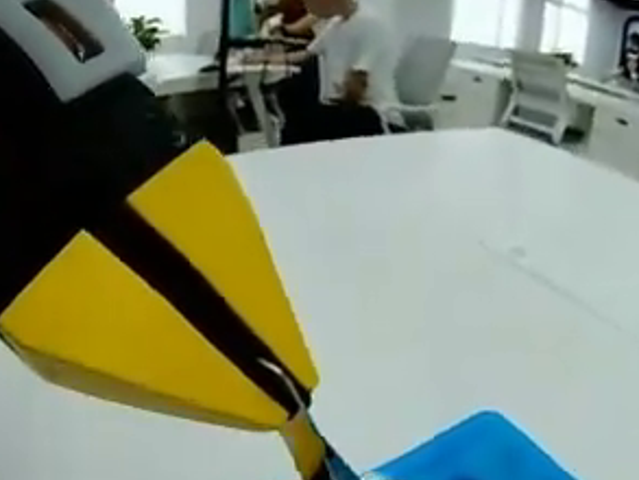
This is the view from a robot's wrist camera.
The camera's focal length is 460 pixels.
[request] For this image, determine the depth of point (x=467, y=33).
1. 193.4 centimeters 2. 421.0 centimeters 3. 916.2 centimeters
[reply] 2. 421.0 centimeters
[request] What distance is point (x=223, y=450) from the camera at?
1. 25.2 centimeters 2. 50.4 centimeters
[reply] 1. 25.2 centimeters
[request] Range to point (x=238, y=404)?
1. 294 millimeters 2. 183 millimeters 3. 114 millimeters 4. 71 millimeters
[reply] 4. 71 millimeters
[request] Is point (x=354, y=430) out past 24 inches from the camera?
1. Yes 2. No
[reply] 2. No
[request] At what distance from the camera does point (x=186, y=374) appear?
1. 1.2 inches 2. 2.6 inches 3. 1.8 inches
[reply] 2. 2.6 inches
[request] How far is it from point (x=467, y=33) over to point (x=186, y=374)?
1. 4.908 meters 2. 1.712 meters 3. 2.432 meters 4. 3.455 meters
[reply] 1. 4.908 meters
